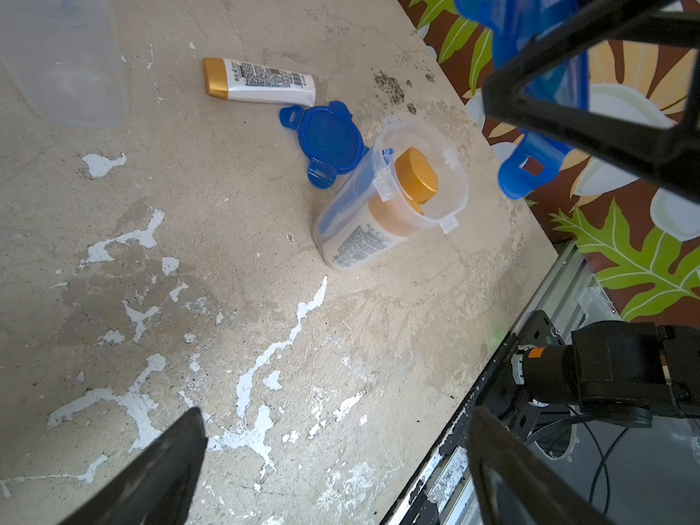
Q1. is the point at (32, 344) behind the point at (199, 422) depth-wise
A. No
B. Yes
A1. B

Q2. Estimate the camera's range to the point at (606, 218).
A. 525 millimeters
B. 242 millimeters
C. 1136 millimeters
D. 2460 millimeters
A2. A

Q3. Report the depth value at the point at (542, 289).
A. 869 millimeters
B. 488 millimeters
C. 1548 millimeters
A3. B

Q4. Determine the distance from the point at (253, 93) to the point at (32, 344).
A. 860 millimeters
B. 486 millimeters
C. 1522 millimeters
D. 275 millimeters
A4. D

